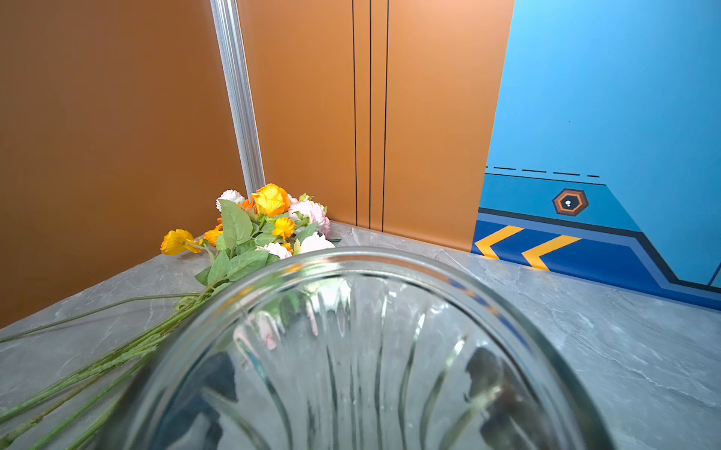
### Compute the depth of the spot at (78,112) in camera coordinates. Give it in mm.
441 mm.

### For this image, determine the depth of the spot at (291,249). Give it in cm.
43.9 cm.

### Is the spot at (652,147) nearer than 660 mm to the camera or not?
Yes.

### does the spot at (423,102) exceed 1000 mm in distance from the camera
No.

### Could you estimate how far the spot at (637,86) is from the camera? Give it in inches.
14.0 in.

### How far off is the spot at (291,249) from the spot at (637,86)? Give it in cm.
55.9 cm.

